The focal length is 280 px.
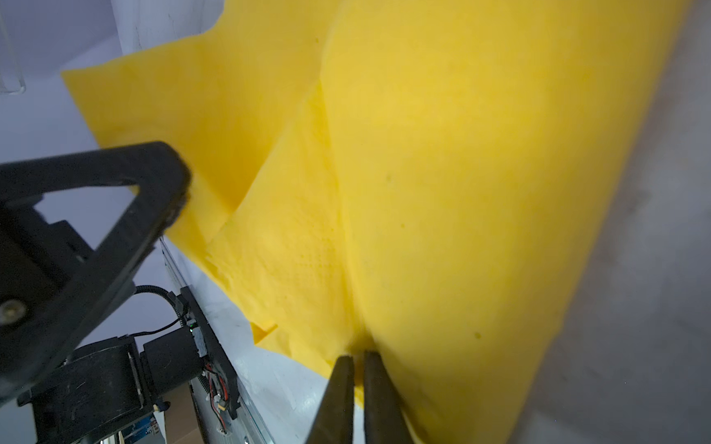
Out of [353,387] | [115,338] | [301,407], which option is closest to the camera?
[353,387]

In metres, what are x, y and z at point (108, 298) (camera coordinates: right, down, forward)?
(-0.084, 0.024, 0.095)

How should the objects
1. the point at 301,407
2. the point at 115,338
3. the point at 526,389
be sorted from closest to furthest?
the point at 526,389
the point at 301,407
the point at 115,338

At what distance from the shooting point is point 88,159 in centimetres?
8.6

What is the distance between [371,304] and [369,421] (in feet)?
0.093

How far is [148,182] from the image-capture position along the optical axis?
0.301ft

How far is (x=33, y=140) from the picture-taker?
1.382 ft

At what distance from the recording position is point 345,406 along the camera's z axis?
72 millimetres

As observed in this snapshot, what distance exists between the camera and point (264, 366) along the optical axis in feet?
0.680

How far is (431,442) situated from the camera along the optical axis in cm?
8.1

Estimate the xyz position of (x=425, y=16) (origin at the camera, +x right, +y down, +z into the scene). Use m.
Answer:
(0.012, -0.033, 0.046)

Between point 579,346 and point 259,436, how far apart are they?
304 millimetres

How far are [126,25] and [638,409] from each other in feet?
1.706

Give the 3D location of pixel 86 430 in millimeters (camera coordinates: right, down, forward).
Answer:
(-247, 179, 260)

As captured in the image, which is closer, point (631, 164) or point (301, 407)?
point (631, 164)

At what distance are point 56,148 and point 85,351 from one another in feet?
1.158

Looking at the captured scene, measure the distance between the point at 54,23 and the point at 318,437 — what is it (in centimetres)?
63.6

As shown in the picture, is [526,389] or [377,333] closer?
[526,389]

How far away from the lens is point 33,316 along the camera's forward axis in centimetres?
8.7

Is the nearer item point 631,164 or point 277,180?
point 631,164

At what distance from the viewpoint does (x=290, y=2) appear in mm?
74

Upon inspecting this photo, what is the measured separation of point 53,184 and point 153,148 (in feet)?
0.096

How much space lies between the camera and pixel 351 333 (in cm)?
10.0
